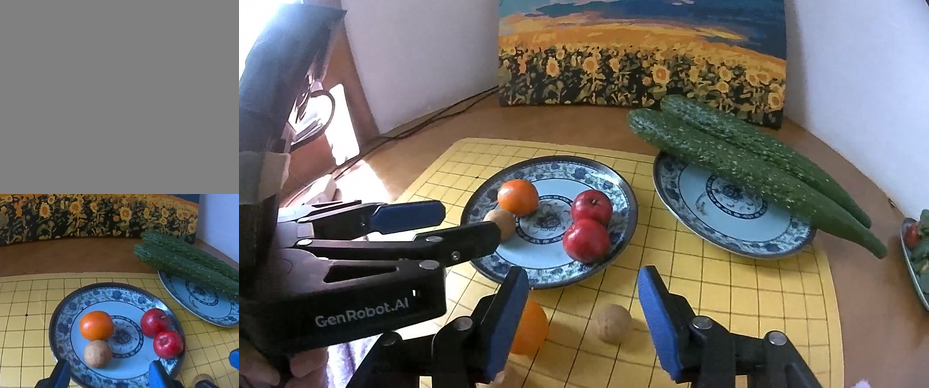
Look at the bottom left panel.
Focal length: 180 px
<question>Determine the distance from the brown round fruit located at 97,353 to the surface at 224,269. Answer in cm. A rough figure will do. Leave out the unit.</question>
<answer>26</answer>
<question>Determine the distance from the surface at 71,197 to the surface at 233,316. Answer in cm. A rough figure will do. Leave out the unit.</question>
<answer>37</answer>
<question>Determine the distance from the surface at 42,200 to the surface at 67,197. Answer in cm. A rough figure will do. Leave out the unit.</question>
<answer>5</answer>
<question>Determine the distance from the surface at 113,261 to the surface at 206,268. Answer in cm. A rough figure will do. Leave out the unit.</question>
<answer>16</answer>
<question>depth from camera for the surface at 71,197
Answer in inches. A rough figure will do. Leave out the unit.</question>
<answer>13</answer>
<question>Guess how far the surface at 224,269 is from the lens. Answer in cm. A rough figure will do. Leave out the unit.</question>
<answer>28</answer>
